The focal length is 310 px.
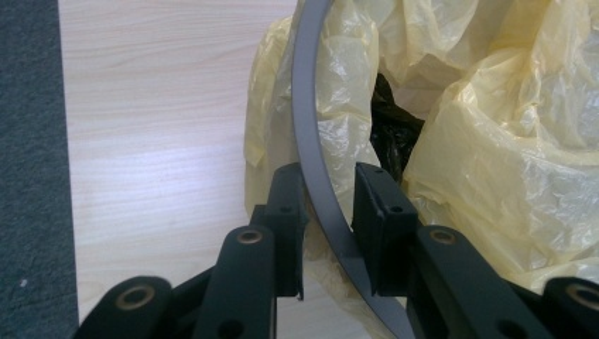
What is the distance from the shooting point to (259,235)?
0.231 feet

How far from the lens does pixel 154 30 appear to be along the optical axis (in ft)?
1.166

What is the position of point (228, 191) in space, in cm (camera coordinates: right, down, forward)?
(-7.9, 2.4, 33.9)

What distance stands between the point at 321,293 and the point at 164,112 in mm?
266

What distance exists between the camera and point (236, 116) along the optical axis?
357mm

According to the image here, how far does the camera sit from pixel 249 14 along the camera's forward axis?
0.385 metres

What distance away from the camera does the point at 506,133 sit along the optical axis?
153mm

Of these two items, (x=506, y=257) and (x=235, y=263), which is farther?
(x=506, y=257)

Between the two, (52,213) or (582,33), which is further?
(52,213)

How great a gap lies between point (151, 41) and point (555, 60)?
0.372 metres

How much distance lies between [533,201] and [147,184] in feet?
1.066

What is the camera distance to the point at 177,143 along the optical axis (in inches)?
13.27

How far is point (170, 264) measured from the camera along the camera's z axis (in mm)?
313

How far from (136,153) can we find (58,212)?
748mm

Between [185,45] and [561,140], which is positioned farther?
[185,45]

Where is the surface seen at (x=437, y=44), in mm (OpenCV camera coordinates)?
(76, -69, 168)

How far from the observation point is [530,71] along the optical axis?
0.158 meters
